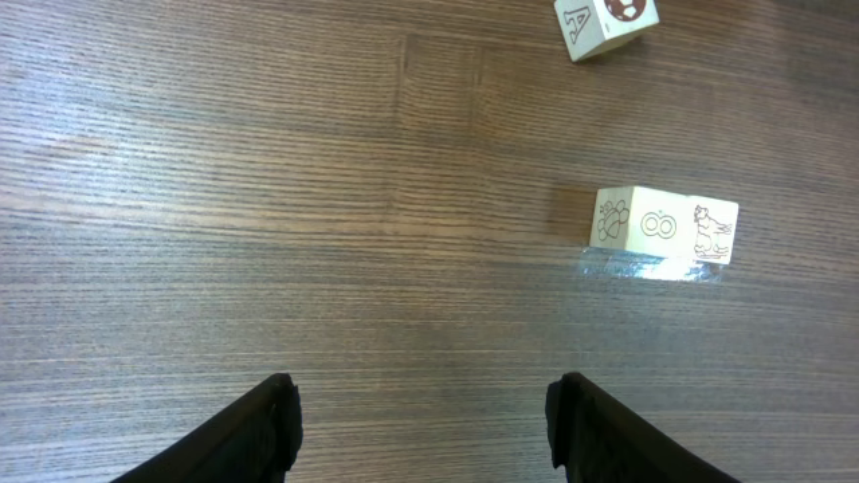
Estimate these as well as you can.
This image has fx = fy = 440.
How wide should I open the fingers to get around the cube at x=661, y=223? 29 millimeters
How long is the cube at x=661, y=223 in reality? 65 millimeters
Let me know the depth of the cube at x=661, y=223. 200 millimeters
